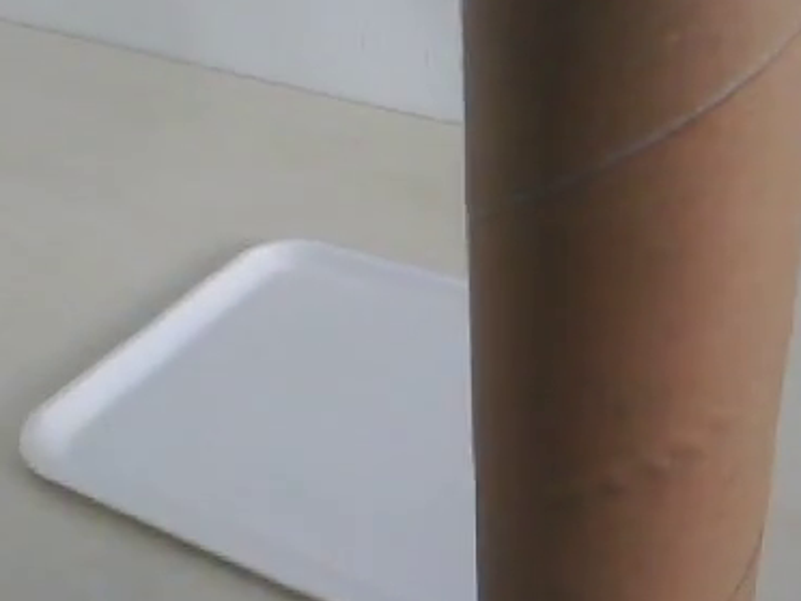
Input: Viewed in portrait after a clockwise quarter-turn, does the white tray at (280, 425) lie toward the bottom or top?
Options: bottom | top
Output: top
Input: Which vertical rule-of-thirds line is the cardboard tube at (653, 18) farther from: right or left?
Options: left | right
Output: left
